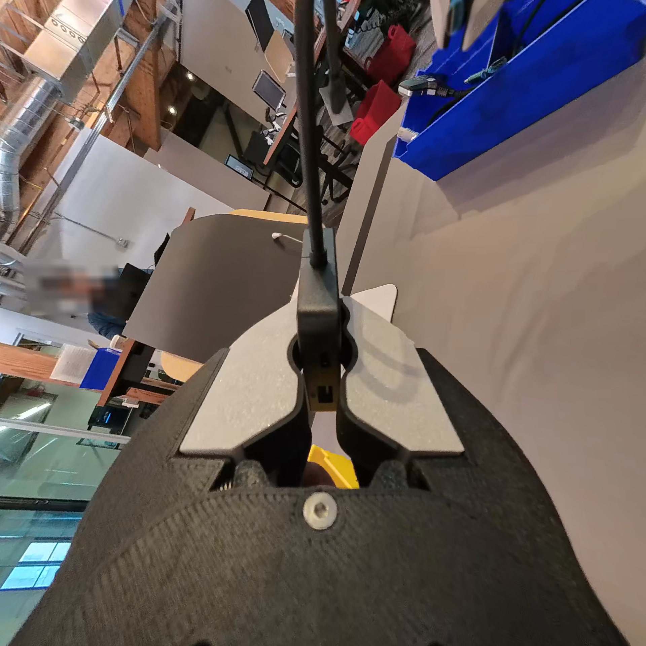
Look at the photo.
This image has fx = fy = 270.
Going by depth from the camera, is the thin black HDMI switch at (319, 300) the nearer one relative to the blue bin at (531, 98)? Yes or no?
yes
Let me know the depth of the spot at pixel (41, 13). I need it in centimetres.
285.3 centimetres
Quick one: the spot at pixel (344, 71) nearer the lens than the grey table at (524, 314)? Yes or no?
no
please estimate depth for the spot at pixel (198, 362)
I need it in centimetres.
45.9 centimetres
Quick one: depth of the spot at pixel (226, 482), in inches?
2.4 inches
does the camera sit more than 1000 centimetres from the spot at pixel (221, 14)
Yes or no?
no
